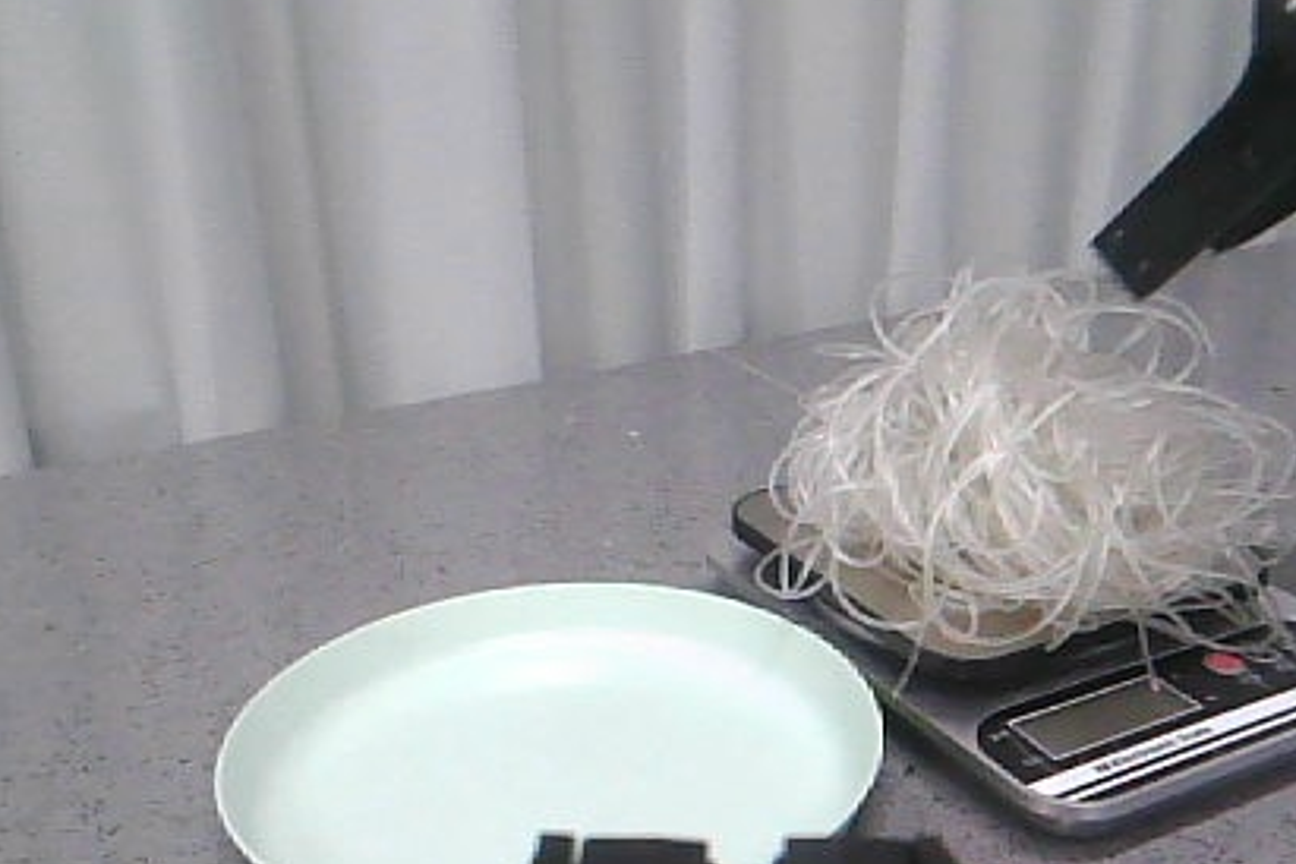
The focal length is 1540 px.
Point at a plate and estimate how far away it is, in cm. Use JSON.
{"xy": [550, 761], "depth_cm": 45.1}
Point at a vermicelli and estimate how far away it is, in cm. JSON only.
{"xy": [1032, 468], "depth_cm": 43.0}
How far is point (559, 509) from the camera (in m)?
0.638
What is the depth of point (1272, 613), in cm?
49.0
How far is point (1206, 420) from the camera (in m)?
0.460
